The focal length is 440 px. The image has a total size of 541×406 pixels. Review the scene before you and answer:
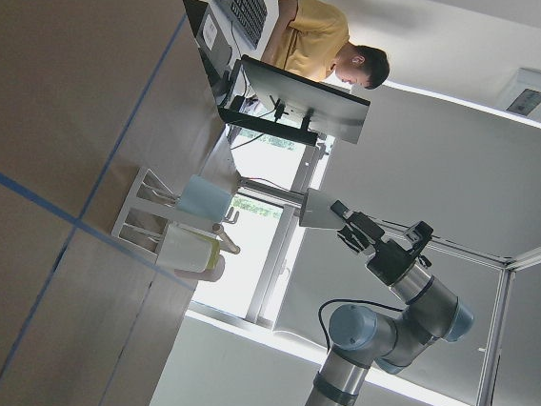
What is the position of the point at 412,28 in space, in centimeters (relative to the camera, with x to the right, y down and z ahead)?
(74.8, -91.9, 230.3)

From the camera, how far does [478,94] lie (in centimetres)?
266.4

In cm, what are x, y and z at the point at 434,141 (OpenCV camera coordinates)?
(104.5, -39.1, 279.2)

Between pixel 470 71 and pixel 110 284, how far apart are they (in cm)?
236.8

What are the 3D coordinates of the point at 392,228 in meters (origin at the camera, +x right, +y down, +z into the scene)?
(0.390, 0.080, 1.403)

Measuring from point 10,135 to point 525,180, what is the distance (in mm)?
2860

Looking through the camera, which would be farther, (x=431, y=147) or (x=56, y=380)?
(x=431, y=147)

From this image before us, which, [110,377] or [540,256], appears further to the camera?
[540,256]

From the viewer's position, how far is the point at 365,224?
76.8cm

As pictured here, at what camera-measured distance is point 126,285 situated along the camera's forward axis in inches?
34.71

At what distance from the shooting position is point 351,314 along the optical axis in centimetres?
73.1

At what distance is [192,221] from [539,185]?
2603mm

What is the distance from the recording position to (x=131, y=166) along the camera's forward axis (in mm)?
754

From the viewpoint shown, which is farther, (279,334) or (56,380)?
(279,334)

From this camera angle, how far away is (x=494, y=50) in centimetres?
225.2

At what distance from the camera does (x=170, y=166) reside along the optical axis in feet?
2.987

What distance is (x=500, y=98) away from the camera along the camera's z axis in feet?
8.309

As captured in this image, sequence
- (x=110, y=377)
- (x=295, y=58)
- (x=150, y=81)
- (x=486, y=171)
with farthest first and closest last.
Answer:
1. (x=486, y=171)
2. (x=295, y=58)
3. (x=110, y=377)
4. (x=150, y=81)

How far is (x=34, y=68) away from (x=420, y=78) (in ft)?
8.562

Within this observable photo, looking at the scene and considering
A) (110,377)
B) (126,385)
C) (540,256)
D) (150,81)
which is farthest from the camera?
(540,256)

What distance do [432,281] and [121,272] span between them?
22.45 inches

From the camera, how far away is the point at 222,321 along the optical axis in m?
2.605

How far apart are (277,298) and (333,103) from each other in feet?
6.193
